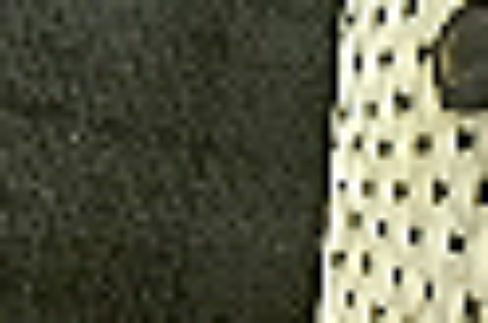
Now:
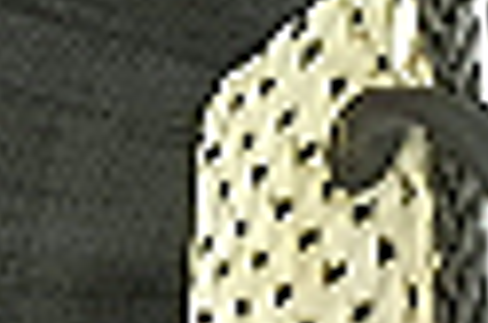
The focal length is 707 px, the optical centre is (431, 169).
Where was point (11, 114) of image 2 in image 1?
[153, 10]
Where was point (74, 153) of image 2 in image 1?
[256, 80]
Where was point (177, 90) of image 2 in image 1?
out of view
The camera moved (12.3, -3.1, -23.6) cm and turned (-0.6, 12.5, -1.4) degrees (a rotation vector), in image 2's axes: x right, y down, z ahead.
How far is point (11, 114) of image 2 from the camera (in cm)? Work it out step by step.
Match in image 1: (153, 10)
Lens distortion: small
Corrected for the turn = (153, 10) rotated by (0.6, -12.5, 1.4) degrees = (-41, -27)
Shift in y = -27 - 114 = -141 px
Pixels from centre = -27 - 169 = -196 px
Depth = (focal length * move down - pixels from centre * move ahead) / shift = (707 * (-3.1) - (-196) * (-23.6)) / (-141) = (-2191.7 - 4625.6) / (-141) = -6817.3 / (-141) = 48.3 cm
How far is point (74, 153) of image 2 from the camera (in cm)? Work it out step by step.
Match in image 1: (256, 80)
Lens distortion: small
Corrected for the turn = (256, 80) rotated by (0.6, -12.5, 1.4) degrees = (82, 58)
Shift in y = 58 - 153 = -95 px
Pixels from centre = 58 - 169 = -111 px
Depth = (focal length * move down - pixels from centre * move ahead) / shift = (707 * (-3.1) - (-111) * (-23.6)) / (-95) = (-2191.7 - 2619.6) / (-95) = -4811.3 / (-95) = 50.6 cm
